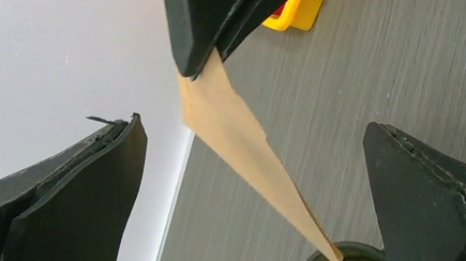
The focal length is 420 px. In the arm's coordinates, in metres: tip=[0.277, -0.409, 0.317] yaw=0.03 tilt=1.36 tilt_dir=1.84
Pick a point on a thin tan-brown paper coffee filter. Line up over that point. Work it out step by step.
Thin tan-brown paper coffee filter: at (216, 113)
Spot straight below the gripper: (263, 134)
Error right in the picture ≈ -0.023 m
Error up in the picture ≈ 0.012 m
Picture right, in the arm's axes = (cos(yaw), sin(yaw)) = (cos(0.03), sin(0.03)) = (1.000, 0.030)
Picture up, in the arm's axes = (-sin(yaw), cos(yaw)) = (-0.030, 1.000)
Move = error right × picture right + error up × picture up = -0.023 × (1.000, 0.030) + 0.012 × (-0.030, 1.000) = (-0.023, 0.011) m
Goal = tip + move = (0.277, -0.409) + (-0.023, 0.011) = (0.254, -0.398) m
Length of the move = √((-0.023)² + 0.011²) = 0.025 m
Lined up to begin with (within 0.02 m)? 0.025 ≥ 0.02, so no
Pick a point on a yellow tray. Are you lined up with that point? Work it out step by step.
Yellow tray: at (298, 14)
Spot straight below the gripper: (263, 134)
Error right in the picture ≈ -0.191 m (as if seen from straight overhead; perspective puts the point's pixel right of the landing spot)
Error up in the picture ≈ 0.230 m
Picture right, in the arm's axes = (cos(yaw), sin(yaw)) = (cos(0.03), sin(0.03)) = (1.000, 0.030)
Picture up, in the arm's axes = (-sin(yaw), cos(yaw)) = (-0.030, 1.000)
Move = error right × picture right + error up × picture up = -0.191 × (1.000, 0.030) + 0.230 × (-0.030, 1.000) = (-0.198, 0.224) m
Goal = tip + move = (0.277, -0.409) + (-0.198, 0.224) = (0.079, -0.185) m
Length of the move = √((-0.198)² + 0.224²) = 0.299 m
Lined up (within 0.02 m)? 0.299 ≥ 0.02, so no
